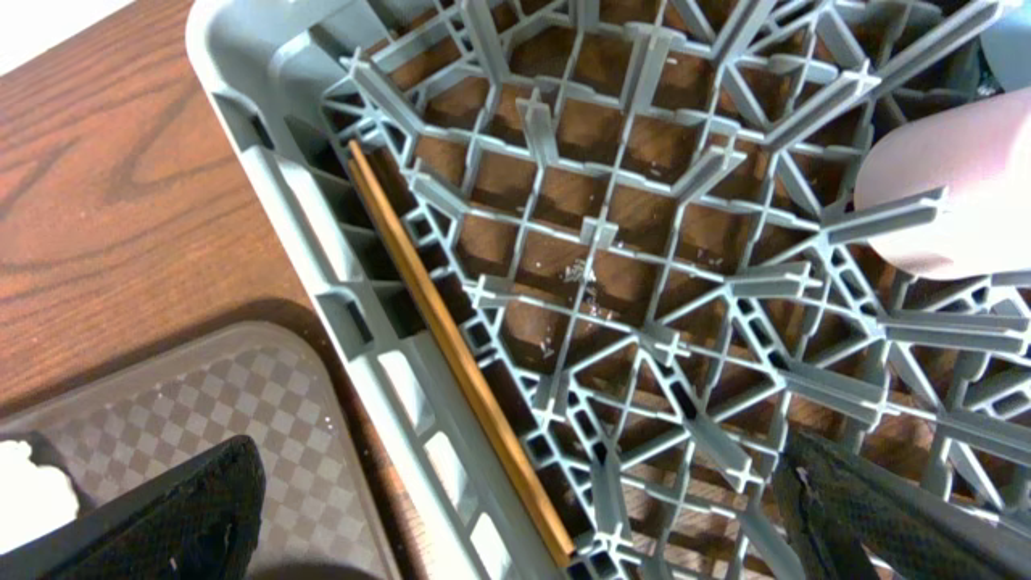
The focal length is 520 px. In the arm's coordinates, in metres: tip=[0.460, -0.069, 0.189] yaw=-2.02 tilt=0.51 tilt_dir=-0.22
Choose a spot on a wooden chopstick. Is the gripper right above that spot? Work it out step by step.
Wooden chopstick: pixel (427, 298)
Where the gripper would land: (555, 377)
Error right in the picture: about -0.066 m
Error up in the picture: about 0.040 m
Picture right, in the arm's axes = (cos(yaw), sin(yaw)) = (cos(-2.02), sin(-2.02)) = (-0.434, -0.901)
Picture up, in the arm's axes = (-sin(yaw), cos(yaw)) = (0.901, -0.434)
Move = error right * picture right + error up * picture up = -0.066 * (-0.434, -0.901) + 0.040 * (0.901, -0.434) = (0.065, 0.042) m
New position = tip + move = (0.460, -0.069) + (0.065, 0.042) = (0.525, -0.027) m
Length of the move = sqrt(0.065^2 + 0.042^2) = 0.077 m
Lined up (within 0.02 m)? 0.077 >= 0.02, so no
